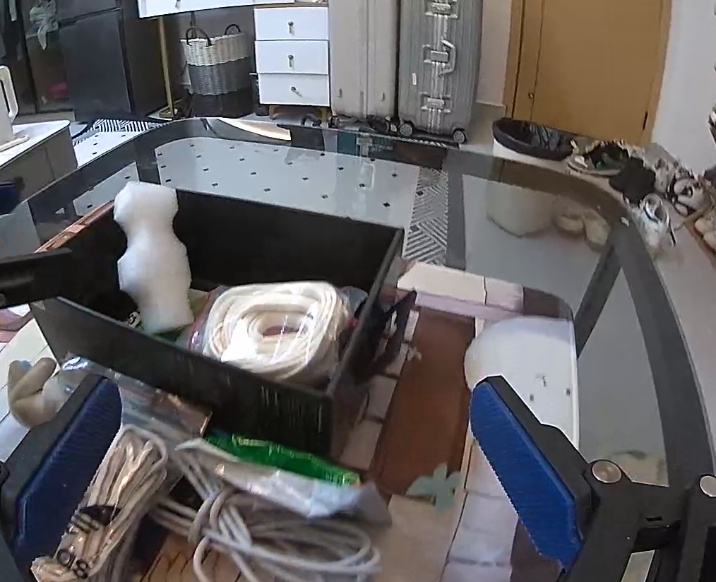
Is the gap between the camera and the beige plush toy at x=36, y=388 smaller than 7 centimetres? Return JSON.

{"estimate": false}

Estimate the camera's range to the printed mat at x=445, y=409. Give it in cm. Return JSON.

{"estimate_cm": 23.0}

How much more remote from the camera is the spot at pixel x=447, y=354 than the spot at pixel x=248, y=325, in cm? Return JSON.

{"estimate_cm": 5.1}

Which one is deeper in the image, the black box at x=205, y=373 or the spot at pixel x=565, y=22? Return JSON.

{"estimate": "spot at pixel x=565, y=22"}

